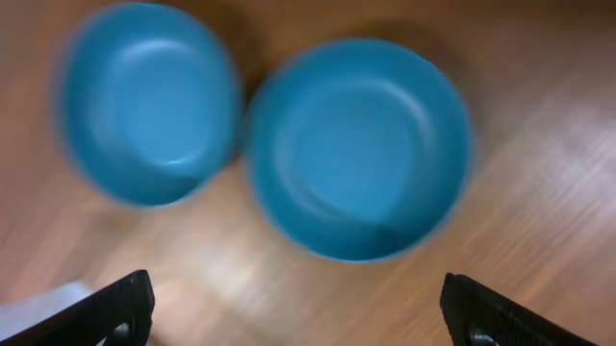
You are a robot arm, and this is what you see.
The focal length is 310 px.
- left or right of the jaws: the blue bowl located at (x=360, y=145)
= right
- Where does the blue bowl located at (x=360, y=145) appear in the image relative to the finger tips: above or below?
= above
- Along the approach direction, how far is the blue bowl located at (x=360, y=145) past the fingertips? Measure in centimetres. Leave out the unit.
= 23.6
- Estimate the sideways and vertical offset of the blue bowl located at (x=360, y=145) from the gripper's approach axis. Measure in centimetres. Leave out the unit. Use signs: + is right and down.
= [5.6, 3.9]
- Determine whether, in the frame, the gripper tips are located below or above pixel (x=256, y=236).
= below
